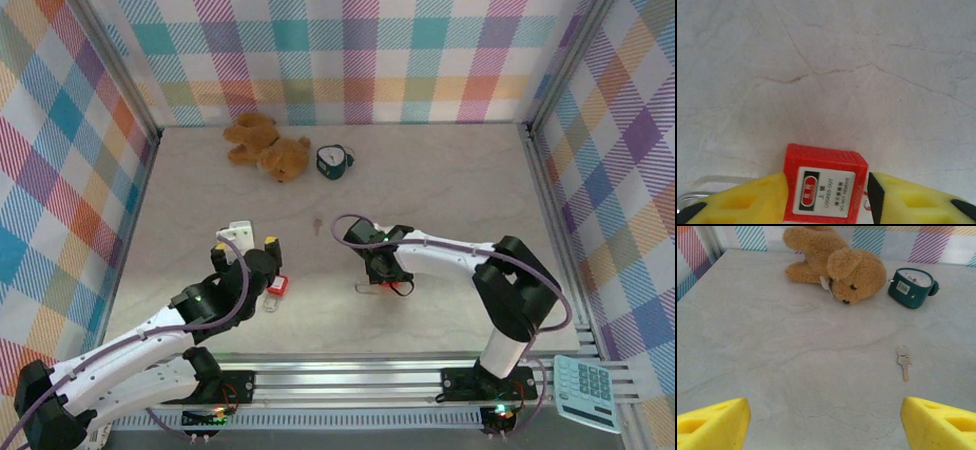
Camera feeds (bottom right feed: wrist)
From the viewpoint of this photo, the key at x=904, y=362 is 0.323m away.
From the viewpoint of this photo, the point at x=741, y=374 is 0.305m away.
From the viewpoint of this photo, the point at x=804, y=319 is 0.388m away.
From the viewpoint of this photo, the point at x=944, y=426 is 0.063m away.
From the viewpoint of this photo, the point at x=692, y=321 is 0.380m away.
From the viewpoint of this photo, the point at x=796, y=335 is 0.360m away.
